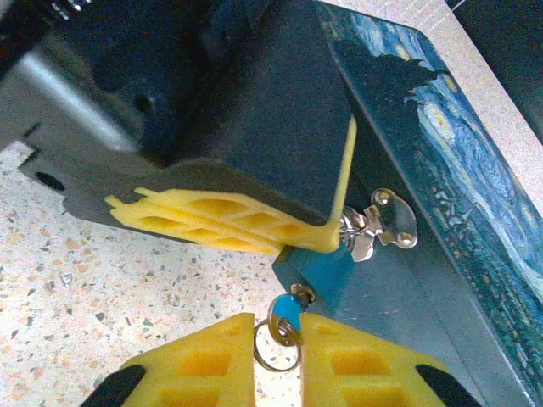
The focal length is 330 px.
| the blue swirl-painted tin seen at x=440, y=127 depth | 15.4 centimetres |
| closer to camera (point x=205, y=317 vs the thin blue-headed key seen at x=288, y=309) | The thin blue-headed key seen at x=288, y=309 |
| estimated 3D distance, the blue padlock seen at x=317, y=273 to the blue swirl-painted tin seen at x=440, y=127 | 10.3 centimetres |
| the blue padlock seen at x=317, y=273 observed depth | 9.9 centimetres |
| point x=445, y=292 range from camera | 11.4 centimetres |
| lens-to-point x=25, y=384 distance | 10.9 centimetres |
